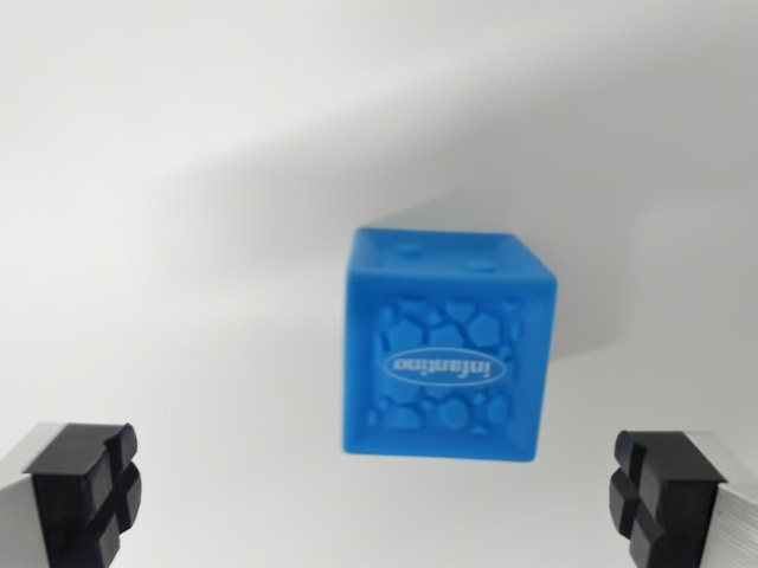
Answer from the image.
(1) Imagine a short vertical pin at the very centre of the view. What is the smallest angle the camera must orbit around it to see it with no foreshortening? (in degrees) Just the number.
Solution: 72
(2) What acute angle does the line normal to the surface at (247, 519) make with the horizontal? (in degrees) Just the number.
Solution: 90
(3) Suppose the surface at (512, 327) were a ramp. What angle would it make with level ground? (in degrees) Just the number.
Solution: 4
